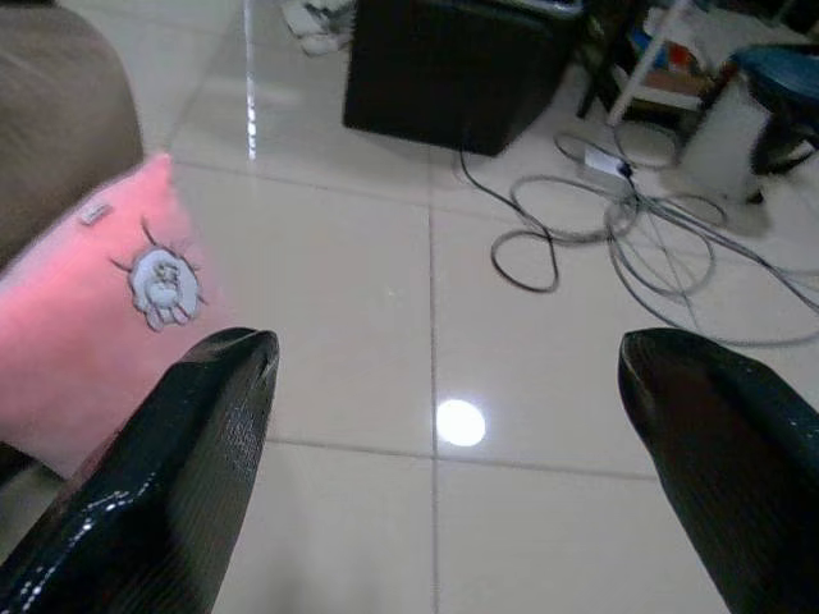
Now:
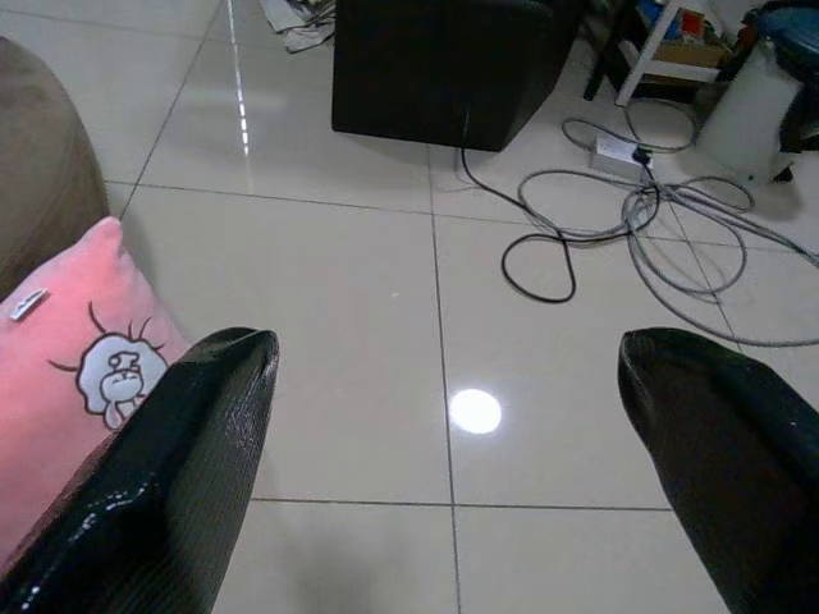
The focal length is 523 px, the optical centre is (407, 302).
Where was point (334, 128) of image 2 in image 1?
[344, 124]
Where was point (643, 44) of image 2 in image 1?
[632, 69]
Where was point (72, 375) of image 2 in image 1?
[127, 275]
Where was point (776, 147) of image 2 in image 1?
[747, 170]
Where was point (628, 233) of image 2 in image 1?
[610, 237]
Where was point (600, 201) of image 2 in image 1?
[586, 207]
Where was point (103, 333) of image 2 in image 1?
[153, 245]
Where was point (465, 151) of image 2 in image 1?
[463, 154]
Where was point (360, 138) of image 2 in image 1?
[367, 135]
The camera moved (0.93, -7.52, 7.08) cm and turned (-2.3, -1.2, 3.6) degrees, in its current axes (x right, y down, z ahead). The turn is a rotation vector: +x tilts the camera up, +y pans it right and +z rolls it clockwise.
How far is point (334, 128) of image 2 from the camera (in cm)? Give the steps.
Same point in image 1: (344, 124)
Lens distortion: small
Corrected for the turn = (344, 124) rotated by (2.3, 1.2, -3.6) degrees = (342, 105)
Disparity in y = 105 − 128 = -23 px
Pixels from centre = 105 − 302 = -197 px
Depth = (focal length × move down − pixels from centre × move ahead) / disparity = (523 × (-7.52) − (-197) × 7.08) / (-23) = (-3932.96 − (-1394.76)) / (-23) = -2538.2 / (-23) = 110.4 cm
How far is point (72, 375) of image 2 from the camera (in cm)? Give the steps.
Same point in image 1: (127, 275)
Lens distortion: small
Corrected for the turn = (127, 275) rotated by (2.3, 1.2, -3.6) degrees = (139, 271)
Disparity in y = 271 − 375 = -104 px
Pixels from centre = 271 − 302 = -31 px
Depth = (focal length × move down − pixels from centre × move ahead) / disparity = (523 × (-7.52) − (-31) × 7.08) / (-104) = (-3932.96 − (-219.48)) / (-104) = -3713.48 / (-104) = 35.7 cm
